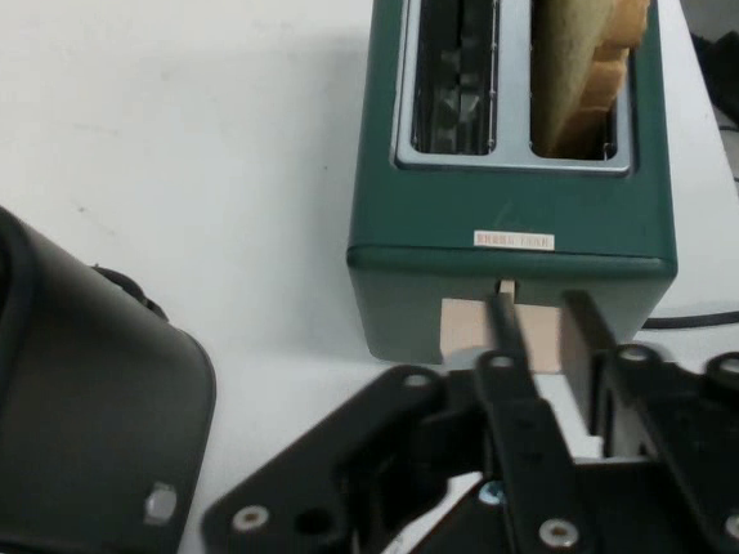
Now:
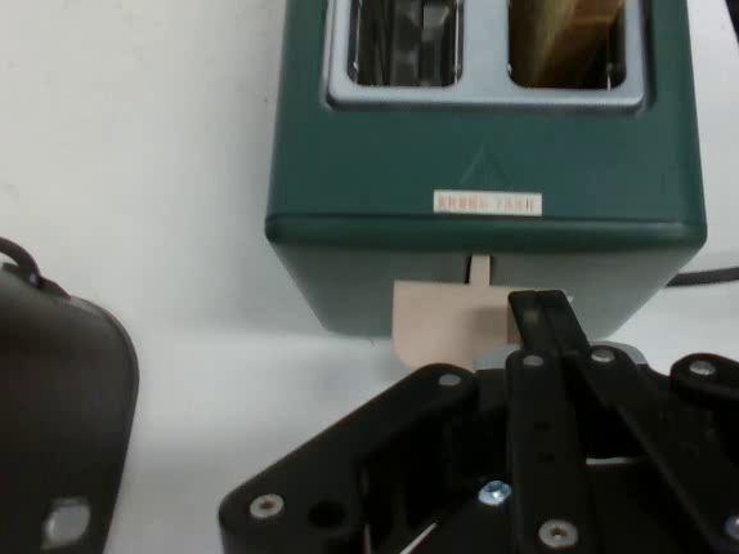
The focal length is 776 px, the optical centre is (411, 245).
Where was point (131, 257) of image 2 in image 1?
[211, 292]
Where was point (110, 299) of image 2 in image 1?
[192, 327]
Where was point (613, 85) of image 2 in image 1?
[608, 157]
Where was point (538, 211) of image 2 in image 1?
[551, 247]
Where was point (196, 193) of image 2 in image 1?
[266, 242]
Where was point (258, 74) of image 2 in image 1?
[319, 146]
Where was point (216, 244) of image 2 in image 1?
[282, 283]
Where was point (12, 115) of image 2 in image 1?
[115, 175]
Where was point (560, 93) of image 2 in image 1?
[568, 162]
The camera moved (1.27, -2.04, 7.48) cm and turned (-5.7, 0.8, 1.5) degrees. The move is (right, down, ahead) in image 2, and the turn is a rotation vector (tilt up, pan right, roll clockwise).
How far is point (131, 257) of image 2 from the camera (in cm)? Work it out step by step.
Same point in image 1: (211, 292)
Lens distortion: small
Without the rotation = (211, 292) rotated by (5.7, -0.8, -1.5) degrees = (200, 220)
Parallax in x = 200 - 131 = 69 px
Pixels from centre = 200 - 411 = -211 px
Depth = (focal length · move right - pixels from centre · move ahead) / parallax = (776 · 1.27 - (-211) · 7.48) / 69 = (985.52 - (-1578.28)) / 69 = 2563.8 / 69 = 37.2 cm
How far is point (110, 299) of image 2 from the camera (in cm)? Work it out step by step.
Same point in image 1: (192, 327)
Lens distortion: small
Without the rotation = (192, 327) rotated by (5.7, -0.8, -1.5) degrees = (183, 256)
Parallax in x = 183 - 110 = 73 px
Pixels from centre = 183 - 411 = -228 px
Depth = (focal length · move right - pixels from centre · move ahead) / parallax = (776 · 1.27 - (-228) · 7.48) / 73 = (985.52 - (-1705.44)) / 73 = 2690.96 / 73 = 36.9 cm
